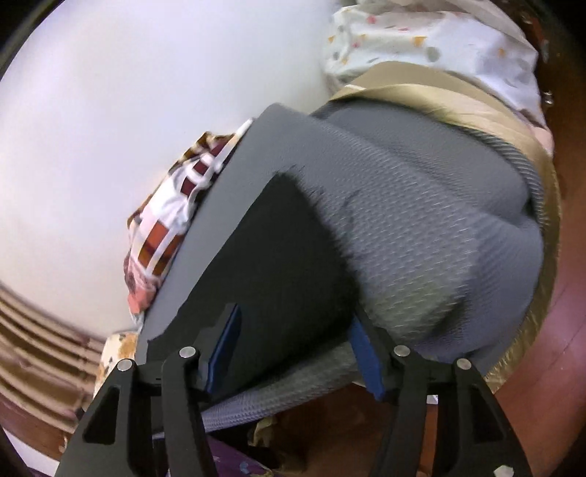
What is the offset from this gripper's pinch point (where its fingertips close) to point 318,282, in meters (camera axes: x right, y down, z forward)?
(0.016, -0.014, 0.018)

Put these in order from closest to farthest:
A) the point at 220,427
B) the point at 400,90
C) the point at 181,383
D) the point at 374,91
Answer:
1. the point at 181,383
2. the point at 220,427
3. the point at 400,90
4. the point at 374,91

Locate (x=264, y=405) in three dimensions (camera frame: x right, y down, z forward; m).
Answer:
(-0.021, 0.121, 0.143)

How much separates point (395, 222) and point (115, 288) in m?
1.196

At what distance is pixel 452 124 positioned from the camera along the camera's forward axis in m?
0.181

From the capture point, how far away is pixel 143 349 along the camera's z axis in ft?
2.239

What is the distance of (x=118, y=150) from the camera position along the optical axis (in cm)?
52.5

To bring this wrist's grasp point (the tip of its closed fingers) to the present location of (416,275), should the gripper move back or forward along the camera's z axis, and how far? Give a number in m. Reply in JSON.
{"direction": "back", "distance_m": 0.025}

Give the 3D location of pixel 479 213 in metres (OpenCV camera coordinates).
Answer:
(0.104, -0.020, 0.092)

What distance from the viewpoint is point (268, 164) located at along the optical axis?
312 millimetres

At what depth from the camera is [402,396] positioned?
53 millimetres

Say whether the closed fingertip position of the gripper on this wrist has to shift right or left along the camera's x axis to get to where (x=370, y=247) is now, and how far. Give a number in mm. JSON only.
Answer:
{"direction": "right", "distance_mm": 47}

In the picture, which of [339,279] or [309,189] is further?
[309,189]

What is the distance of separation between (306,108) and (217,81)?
0.294 m

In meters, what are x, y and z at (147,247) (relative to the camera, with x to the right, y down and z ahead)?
(-0.438, -0.005, 0.583)

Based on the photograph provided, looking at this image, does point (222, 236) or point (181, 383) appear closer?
point (181, 383)

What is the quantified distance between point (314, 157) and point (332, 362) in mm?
191

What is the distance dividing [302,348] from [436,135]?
0.249 meters

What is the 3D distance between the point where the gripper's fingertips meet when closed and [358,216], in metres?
0.076

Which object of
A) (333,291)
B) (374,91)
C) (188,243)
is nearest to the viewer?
(333,291)

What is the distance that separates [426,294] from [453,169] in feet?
0.482

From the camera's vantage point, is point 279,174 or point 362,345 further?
point 279,174

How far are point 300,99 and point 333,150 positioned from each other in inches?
21.49

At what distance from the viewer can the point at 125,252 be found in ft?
2.476

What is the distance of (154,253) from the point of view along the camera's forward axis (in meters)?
0.586

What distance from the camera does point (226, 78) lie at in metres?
0.503

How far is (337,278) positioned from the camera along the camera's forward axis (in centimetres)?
13.9
